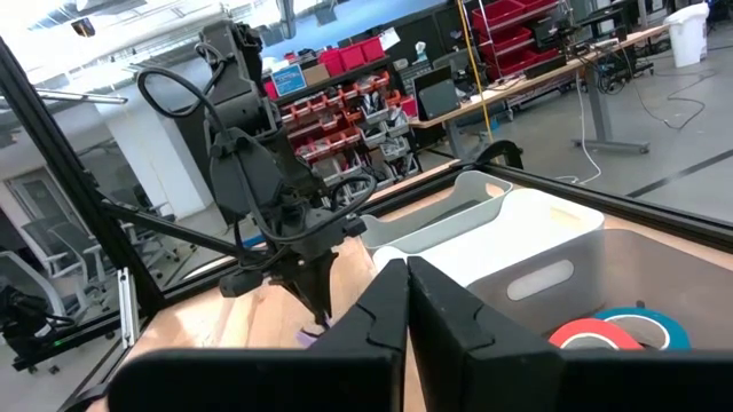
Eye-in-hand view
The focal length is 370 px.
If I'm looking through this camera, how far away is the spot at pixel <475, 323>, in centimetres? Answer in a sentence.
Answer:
From the lens, the spot at pixel <475, 323> is about 6.5 cm away.
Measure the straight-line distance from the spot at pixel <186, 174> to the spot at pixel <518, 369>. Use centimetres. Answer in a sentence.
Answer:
Measured point to point, the spot at pixel <186, 174> and the spot at pixel <518, 369> are 528.7 cm apart.
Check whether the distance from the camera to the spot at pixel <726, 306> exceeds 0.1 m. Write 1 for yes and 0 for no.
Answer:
1
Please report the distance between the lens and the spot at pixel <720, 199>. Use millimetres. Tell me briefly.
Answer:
The spot at pixel <720, 199> sits 1792 mm from the camera.
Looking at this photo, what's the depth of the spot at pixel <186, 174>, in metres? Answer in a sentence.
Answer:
The estimated depth of the spot at pixel <186, 174> from the camera is 4.752 m.
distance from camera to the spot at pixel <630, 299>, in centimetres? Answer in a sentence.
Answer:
From the lens, the spot at pixel <630, 299> is about 28.6 cm away.
